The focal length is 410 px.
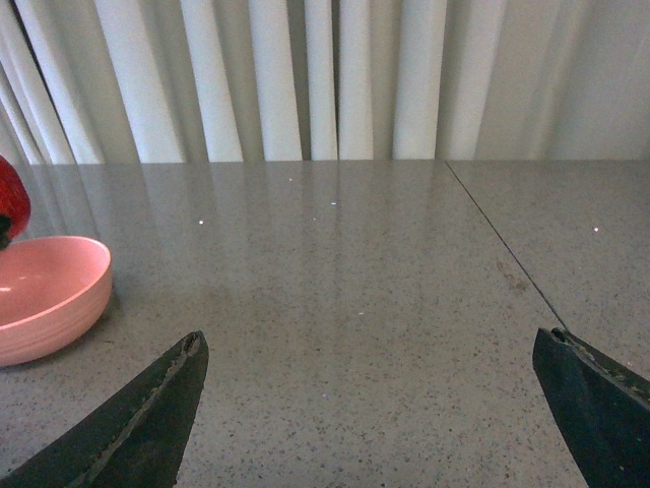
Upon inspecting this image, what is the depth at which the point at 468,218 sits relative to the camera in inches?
20.25

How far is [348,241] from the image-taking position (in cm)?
46.9

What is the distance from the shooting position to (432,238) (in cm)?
46.9

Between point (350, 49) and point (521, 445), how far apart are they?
1.827ft

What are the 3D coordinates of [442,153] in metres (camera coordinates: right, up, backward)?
(0.209, 0.172, -0.724)

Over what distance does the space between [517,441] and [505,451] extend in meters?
0.01

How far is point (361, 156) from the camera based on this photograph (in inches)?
27.97

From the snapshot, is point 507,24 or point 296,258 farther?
point 507,24

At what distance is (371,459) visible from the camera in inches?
9.47

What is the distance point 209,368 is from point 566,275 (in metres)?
0.35

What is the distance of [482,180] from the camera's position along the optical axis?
62.5 cm

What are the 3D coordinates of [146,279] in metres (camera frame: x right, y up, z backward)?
(-0.183, -0.031, -0.412)

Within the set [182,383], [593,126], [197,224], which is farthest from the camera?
[593,126]

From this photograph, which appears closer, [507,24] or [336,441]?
[336,441]

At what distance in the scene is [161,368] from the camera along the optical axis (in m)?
0.08

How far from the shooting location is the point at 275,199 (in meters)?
0.58

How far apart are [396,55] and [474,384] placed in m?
0.54

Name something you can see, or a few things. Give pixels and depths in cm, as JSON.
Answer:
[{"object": "bowl", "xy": [46, 295], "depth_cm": 37.0}]
